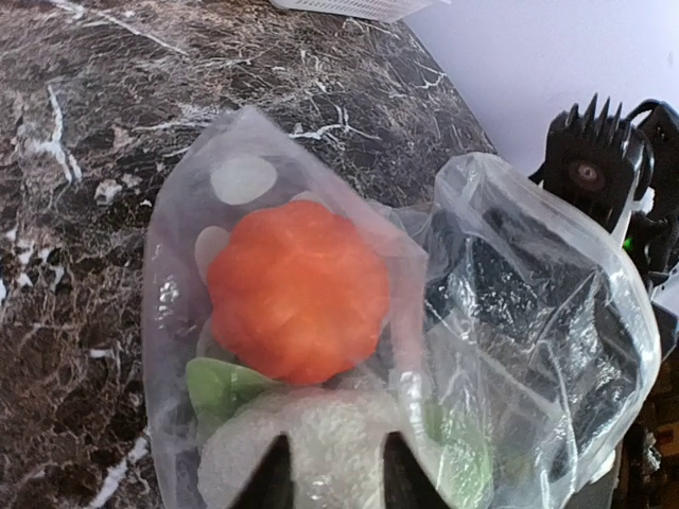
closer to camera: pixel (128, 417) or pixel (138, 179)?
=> Pixel (128, 417)
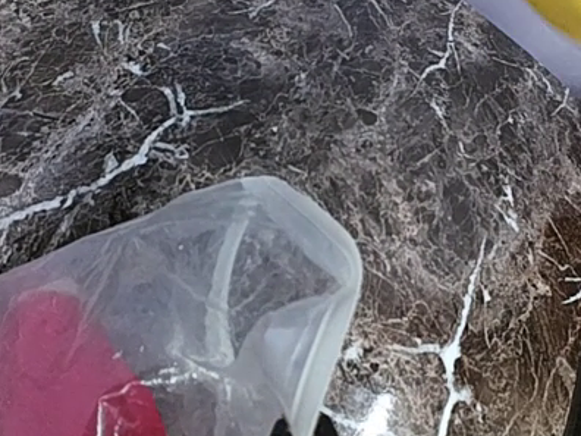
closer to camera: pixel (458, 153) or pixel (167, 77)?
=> Pixel (167, 77)
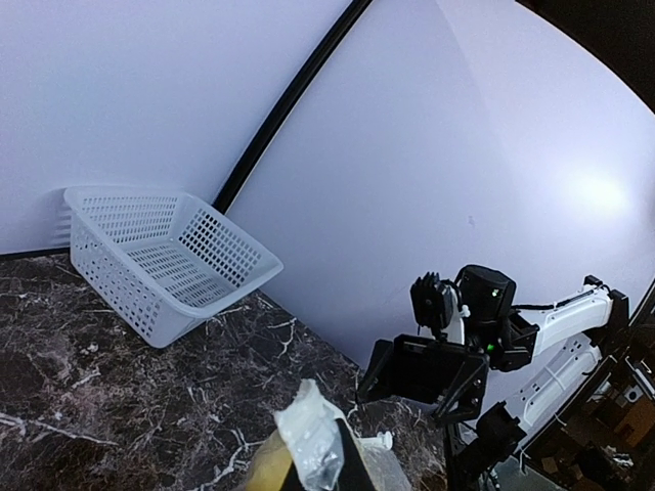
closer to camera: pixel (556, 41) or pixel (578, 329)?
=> Pixel (578, 329)
